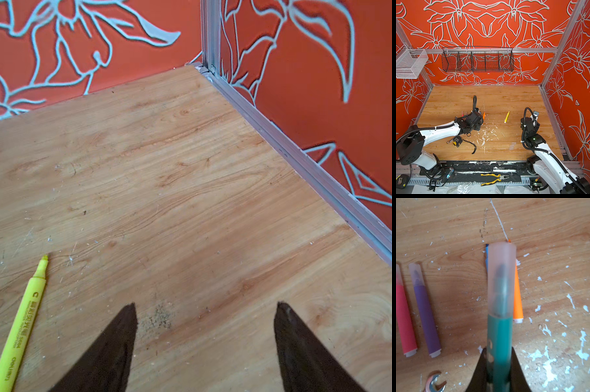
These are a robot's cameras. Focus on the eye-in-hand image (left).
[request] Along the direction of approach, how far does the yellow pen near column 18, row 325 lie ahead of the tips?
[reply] approximately 6.8 cm
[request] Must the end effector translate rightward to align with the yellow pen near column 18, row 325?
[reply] no
